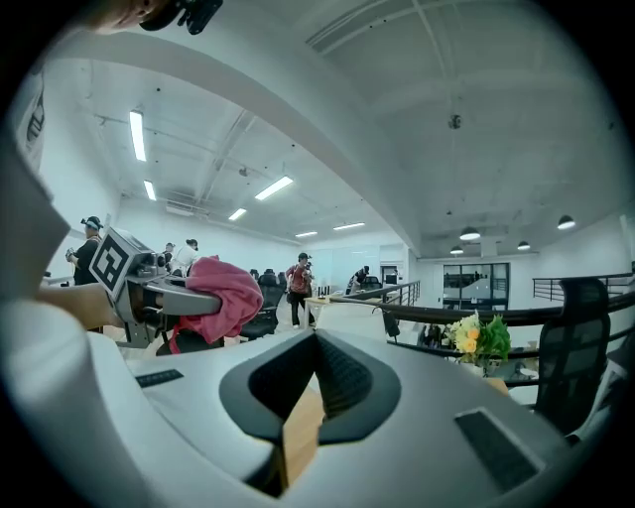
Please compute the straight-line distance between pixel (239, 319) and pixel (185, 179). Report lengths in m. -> 4.86 meters
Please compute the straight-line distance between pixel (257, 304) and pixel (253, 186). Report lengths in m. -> 4.39 meters
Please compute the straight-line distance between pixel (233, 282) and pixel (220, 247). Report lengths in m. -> 5.83 meters
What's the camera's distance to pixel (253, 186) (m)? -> 3.78 meters
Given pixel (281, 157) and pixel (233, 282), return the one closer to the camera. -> pixel (233, 282)
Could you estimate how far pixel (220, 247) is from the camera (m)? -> 4.92 meters
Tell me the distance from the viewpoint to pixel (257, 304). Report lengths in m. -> 0.21 meters
